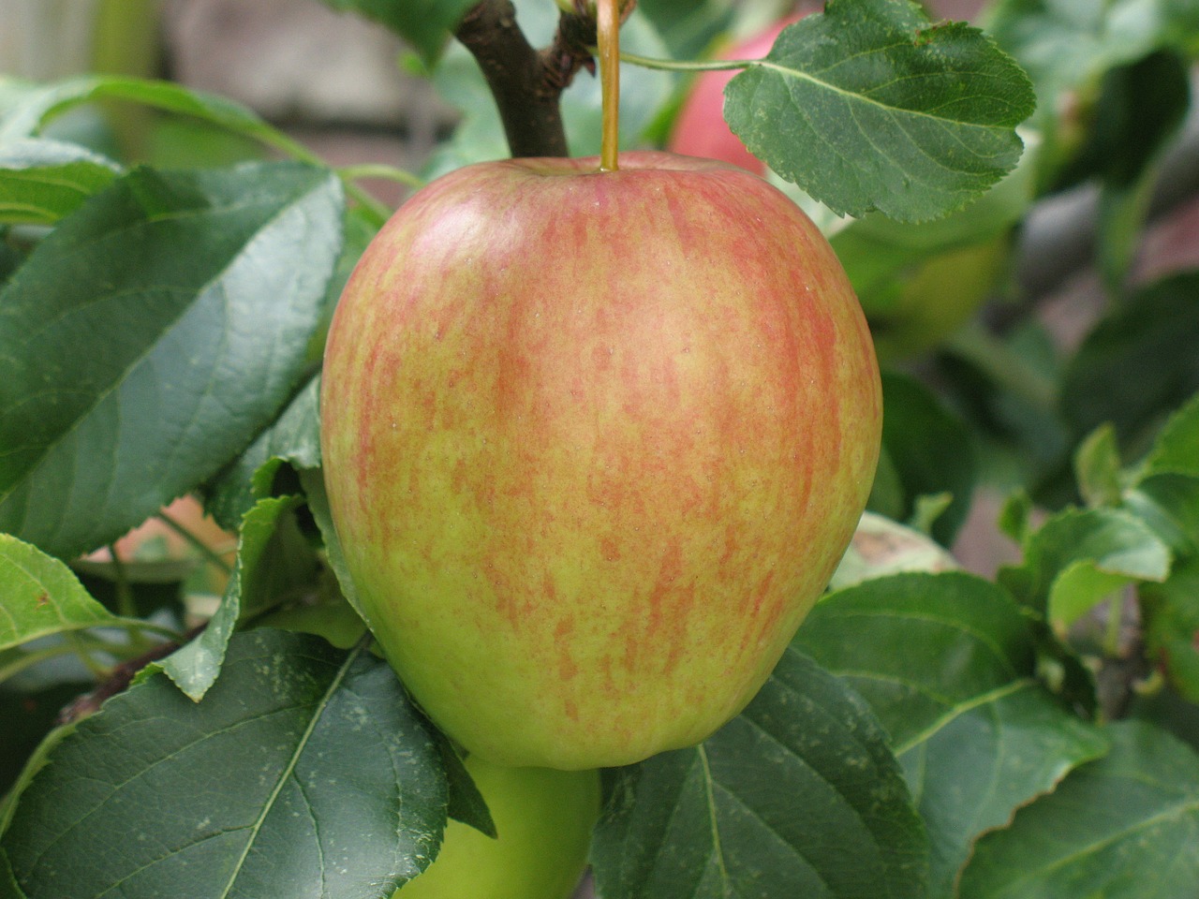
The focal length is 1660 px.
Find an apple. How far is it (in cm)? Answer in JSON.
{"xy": [595, 449], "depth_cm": 19.3}
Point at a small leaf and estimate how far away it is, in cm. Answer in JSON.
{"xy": [236, 597], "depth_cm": 21.9}
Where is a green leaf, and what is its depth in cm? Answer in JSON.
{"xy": [920, 646], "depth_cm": 27.4}
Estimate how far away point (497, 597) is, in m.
0.20
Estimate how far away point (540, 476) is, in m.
0.19
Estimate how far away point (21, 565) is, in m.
0.22
